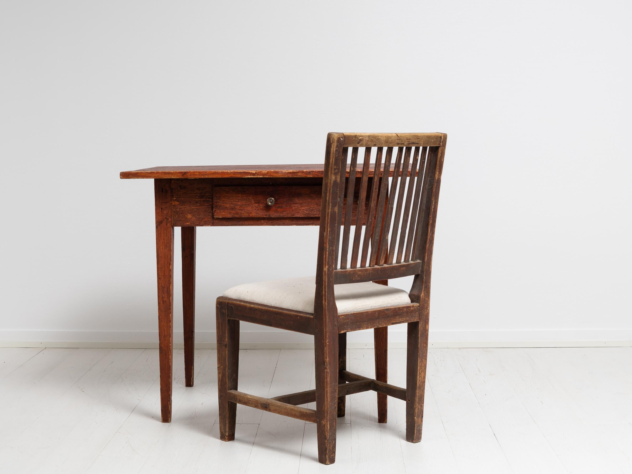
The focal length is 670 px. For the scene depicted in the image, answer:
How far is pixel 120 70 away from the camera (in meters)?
3.14

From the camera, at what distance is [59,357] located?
10.1ft

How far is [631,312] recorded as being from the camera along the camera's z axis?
3211 millimetres

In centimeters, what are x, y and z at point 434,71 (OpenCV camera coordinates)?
(54, -76, 309)

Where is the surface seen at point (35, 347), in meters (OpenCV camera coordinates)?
(-1.34, 0.53, 3.25)

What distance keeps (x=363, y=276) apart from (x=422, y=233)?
24cm

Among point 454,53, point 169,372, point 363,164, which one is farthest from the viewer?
point 454,53

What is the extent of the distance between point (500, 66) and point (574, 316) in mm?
1231

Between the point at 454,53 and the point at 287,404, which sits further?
the point at 454,53

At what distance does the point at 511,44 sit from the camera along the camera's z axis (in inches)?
121

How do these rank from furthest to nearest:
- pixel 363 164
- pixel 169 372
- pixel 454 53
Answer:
pixel 454 53 > pixel 169 372 > pixel 363 164

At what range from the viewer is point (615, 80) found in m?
3.10

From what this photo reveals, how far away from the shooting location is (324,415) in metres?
1.80

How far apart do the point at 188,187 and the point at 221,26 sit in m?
1.29

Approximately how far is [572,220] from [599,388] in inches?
35.7

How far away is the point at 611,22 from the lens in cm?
308

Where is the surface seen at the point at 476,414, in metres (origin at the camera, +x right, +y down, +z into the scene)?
(0.54, 0.60, 2.27)

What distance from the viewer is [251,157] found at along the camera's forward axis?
3124mm

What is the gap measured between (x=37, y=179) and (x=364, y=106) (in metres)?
1.58

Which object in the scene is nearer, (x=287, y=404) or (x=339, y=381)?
(x=287, y=404)

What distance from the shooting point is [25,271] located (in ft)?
10.7

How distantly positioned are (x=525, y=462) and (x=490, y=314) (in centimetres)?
136

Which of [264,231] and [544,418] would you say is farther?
[264,231]
